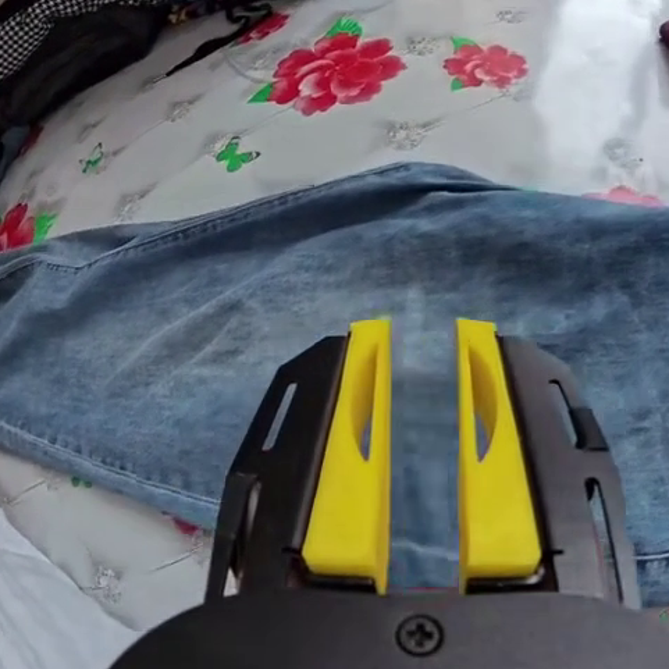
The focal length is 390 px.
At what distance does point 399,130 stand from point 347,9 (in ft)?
1.124

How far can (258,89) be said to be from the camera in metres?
0.524

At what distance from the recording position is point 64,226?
57.6 cm

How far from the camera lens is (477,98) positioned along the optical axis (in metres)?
0.406

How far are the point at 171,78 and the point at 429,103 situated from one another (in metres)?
0.502

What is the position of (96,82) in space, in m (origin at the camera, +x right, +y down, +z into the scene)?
(-0.580, -0.569, 0.722)

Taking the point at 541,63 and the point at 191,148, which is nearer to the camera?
the point at 541,63

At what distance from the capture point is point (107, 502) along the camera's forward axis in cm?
40.0

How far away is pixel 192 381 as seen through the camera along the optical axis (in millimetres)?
383

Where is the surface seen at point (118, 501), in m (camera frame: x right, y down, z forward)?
(-0.253, 0.186, 0.396)

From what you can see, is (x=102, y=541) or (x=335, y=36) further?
(x=335, y=36)

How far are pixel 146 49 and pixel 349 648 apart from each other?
3.327 ft

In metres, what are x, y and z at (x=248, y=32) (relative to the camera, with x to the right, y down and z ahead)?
(-0.182, -0.547, 0.594)

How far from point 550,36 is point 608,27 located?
115 millimetres

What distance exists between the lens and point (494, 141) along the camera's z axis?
1.249 ft

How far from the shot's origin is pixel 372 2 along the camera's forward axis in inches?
20.79

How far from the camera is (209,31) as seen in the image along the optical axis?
2.096ft

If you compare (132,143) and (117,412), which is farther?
(132,143)

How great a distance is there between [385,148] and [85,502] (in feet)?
1.820

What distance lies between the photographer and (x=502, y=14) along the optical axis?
44.2 centimetres

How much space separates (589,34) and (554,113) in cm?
21.3
